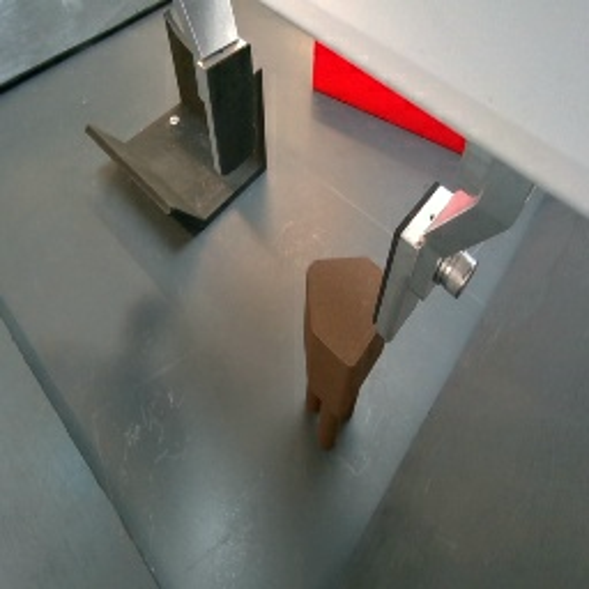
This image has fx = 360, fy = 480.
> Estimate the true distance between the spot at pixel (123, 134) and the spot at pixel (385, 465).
About 0.340m.
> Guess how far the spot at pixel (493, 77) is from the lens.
About 0.061m.
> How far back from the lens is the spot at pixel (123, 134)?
About 0.367m.
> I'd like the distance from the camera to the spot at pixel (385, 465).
About 0.222m.
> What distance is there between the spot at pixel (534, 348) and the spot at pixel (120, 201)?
About 0.330m.
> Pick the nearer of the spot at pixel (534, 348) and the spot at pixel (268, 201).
The spot at pixel (534, 348).
